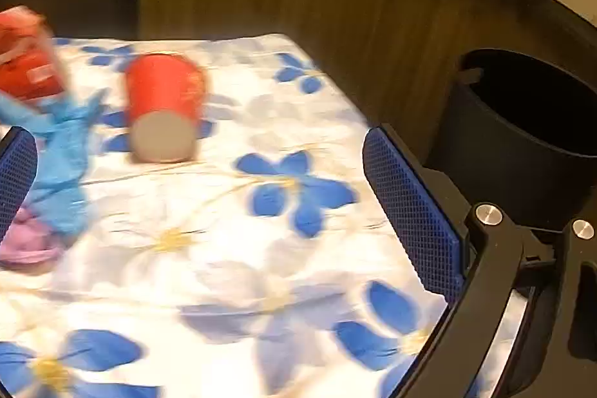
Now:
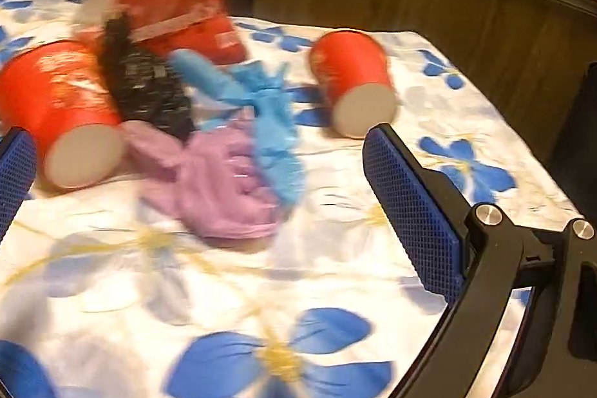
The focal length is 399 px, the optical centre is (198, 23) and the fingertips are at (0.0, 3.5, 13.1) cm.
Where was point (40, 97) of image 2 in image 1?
out of view
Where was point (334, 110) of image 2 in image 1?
[132, 137]
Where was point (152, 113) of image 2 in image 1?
out of view
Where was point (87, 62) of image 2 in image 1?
out of view
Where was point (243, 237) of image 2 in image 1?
[20, 262]
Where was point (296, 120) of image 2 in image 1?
[106, 147]
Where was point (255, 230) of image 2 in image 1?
[28, 256]
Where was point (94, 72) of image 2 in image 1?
out of view
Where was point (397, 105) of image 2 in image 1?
[212, 124]
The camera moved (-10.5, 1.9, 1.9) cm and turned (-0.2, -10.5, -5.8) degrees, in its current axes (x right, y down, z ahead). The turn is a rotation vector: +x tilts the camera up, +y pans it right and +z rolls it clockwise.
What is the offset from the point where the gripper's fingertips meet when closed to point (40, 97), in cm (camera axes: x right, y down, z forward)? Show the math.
Same point in image 1: out of view, so can't triangulate
Estimated depth ≈ 21.8 cm
Right of the camera ≈ -9.3 cm
Down from the camera ≈ 4.4 cm
From the fingertips = (right, down, depth) − fingertips = (-9.3, 4.4, 21.8) − (0.0, 3.5, 13.1) = (-9.3, 0.9, 8.7) cm
If I closed now, would that point be between the fingertips? no
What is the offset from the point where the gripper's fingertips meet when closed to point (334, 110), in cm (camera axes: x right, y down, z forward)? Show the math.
Same point in image 1: (132, 137)
Lens distortion: too large to triangulate
Estimated depth ≈ 27.3 cm
Right of the camera ≈ 9.9 cm
Down from the camera ≈ 6.3 cm
From the fingertips = (right, down, depth) − fingertips = (9.9, 6.3, 27.3) − (0.0, 3.5, 13.1) = (9.9, 2.8, 14.2) cm
If I closed now, would that point be between the fingertips? no
